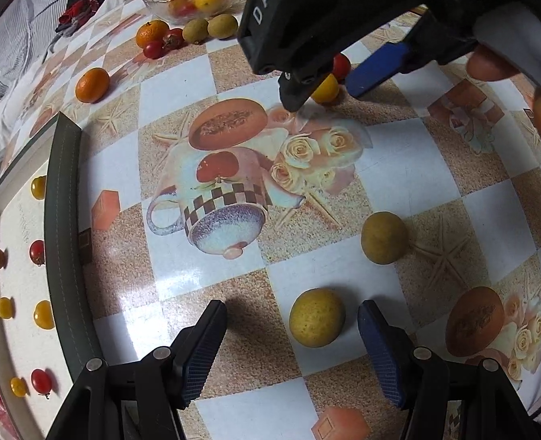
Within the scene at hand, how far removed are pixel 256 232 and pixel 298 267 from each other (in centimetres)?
2.9

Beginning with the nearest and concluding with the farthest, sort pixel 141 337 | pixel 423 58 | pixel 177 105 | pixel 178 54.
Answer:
pixel 423 58 → pixel 141 337 → pixel 177 105 → pixel 178 54

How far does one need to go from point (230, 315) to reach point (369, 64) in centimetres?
16.7

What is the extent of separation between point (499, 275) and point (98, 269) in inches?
10.65

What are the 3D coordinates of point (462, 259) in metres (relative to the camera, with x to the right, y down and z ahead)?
(0.115, 0.022, 0.115)

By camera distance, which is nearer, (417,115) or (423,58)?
(423,58)

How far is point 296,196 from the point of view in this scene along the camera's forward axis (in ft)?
0.446

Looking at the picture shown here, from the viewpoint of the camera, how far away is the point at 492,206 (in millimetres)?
121

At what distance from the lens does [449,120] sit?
0.463 ft

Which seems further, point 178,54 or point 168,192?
point 178,54

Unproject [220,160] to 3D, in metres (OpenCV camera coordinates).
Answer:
(-0.031, -0.037, 0.147)

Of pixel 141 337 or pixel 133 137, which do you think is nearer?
pixel 141 337

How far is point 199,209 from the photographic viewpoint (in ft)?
0.459

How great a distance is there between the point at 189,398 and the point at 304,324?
5.6 cm

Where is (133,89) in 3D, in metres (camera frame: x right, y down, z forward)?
(-0.130, -0.123, 0.182)

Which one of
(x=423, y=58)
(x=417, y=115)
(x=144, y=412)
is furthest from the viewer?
(x=417, y=115)

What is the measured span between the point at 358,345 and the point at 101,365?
119 millimetres

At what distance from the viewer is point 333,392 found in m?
0.105

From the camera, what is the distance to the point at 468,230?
0.119 metres

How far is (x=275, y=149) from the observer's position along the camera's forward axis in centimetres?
14.5

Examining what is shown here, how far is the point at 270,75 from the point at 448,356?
0.733 ft

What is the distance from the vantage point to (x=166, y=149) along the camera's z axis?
0.508ft

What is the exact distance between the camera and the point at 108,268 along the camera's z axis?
13.7 centimetres
